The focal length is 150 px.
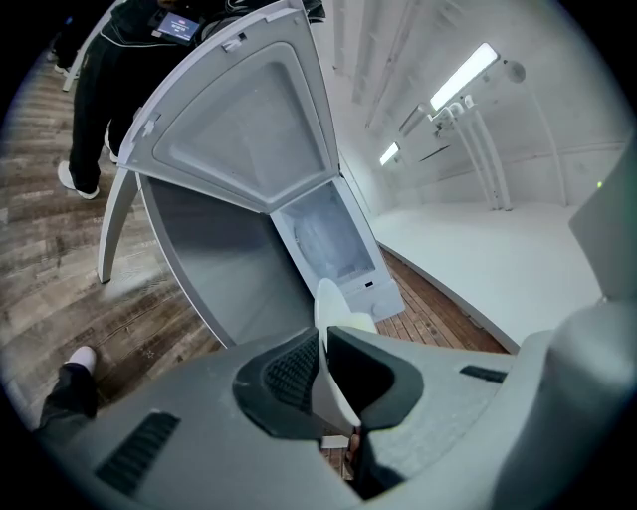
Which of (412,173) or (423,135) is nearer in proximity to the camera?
(423,135)

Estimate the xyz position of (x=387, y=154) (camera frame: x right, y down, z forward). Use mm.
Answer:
(1672, -2393, 3138)

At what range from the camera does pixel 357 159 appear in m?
4.140

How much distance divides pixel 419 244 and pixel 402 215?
1.877 metres

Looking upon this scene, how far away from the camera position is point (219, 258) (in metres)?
0.212

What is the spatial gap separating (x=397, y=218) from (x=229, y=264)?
140.42 inches

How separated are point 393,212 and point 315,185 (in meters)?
4.275

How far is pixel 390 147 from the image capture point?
2.876 meters

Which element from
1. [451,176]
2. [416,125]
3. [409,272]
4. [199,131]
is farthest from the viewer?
[451,176]

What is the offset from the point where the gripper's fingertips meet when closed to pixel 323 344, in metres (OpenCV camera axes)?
(-0.004, 0.018, -0.004)

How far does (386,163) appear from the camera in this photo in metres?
3.570

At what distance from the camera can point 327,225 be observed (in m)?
0.678

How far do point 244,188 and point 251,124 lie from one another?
5.31 inches

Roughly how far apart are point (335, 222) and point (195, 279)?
58.5 cm

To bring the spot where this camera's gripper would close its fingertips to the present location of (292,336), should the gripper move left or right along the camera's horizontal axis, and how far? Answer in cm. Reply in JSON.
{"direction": "left", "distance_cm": 2.5}

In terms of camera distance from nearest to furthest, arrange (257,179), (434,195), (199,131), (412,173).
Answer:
(199,131) < (257,179) < (434,195) < (412,173)

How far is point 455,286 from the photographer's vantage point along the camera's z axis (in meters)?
0.776

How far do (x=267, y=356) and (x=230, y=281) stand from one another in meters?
0.190

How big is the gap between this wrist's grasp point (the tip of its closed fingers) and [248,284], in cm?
19.3

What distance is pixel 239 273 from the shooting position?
240 mm

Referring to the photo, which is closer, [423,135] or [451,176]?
[423,135]

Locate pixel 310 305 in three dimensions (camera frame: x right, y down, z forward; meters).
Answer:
(-0.029, 0.162, 0.448)

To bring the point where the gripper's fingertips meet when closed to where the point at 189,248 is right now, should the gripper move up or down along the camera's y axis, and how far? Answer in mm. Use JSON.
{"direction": "up", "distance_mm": 59}

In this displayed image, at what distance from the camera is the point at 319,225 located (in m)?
0.684

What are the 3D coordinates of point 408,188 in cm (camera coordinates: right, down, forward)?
(238.7, -170.8, 352.8)

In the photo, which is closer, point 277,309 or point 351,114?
point 277,309

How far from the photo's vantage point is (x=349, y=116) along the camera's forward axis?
12.046ft
